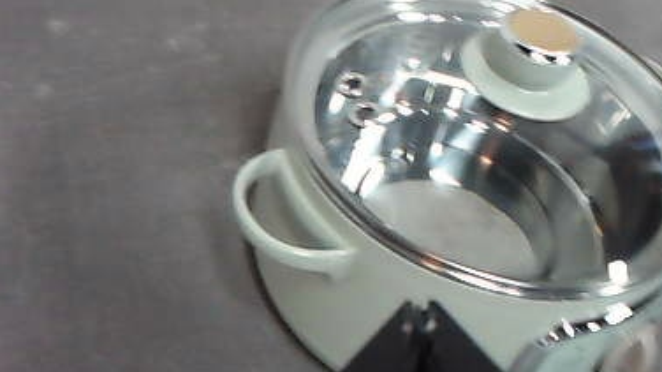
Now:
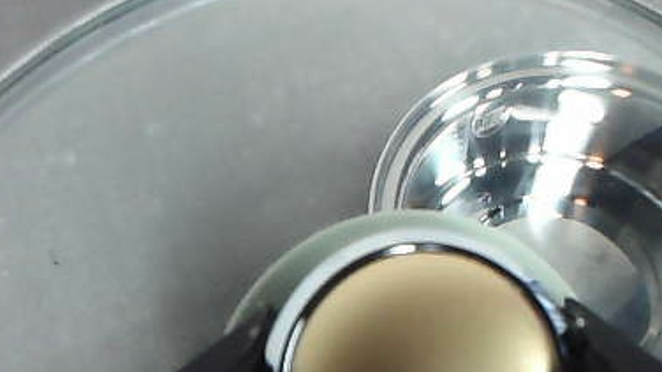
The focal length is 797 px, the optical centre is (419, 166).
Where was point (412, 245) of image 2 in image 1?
moved
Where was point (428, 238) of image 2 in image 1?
moved
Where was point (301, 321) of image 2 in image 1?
moved
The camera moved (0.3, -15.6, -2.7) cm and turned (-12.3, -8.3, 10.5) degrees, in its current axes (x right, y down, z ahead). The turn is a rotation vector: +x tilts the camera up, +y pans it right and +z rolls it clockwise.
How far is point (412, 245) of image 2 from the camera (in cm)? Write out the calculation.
Same point in image 1: it moved, so can't triangulate
Estimated depth ≈ 11.1 cm
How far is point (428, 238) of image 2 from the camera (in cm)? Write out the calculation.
Same point in image 1: it moved, so can't triangulate
Estimated depth ≈ 11.2 cm
